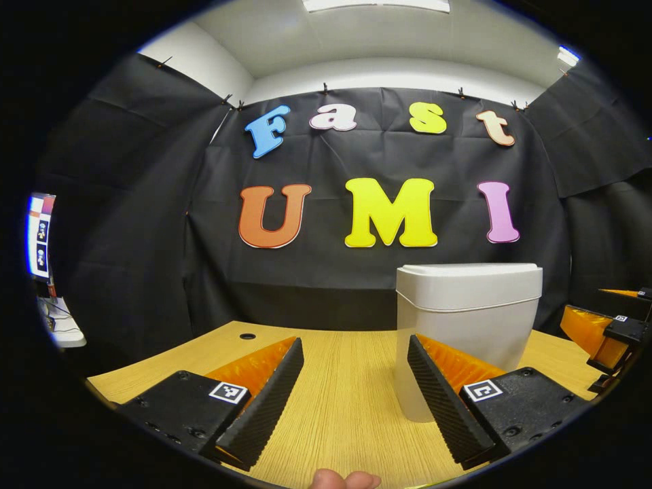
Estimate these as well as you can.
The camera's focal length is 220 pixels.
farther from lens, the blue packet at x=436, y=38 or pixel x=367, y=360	not visible
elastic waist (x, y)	no elastic waist visible
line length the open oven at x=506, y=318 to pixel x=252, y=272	can't see any open oven
